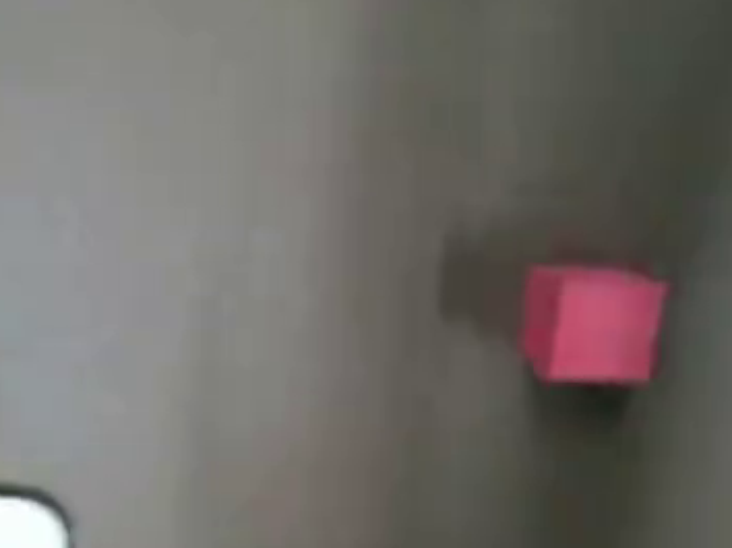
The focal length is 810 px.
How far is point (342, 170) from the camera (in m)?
0.51
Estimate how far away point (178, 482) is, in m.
0.57
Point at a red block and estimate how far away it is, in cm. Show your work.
Location: (590, 317)
Edge pixels: (524, 322), (658, 328)
Size in the image = √((658 − 524)² + (328 − 322)²) = 134 px
Actual size ≈ 7.8 cm
Depth = focal length × actual size / size in the image = 810 × 7.8 / 134 = 47.1 cm
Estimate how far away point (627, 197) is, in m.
0.51
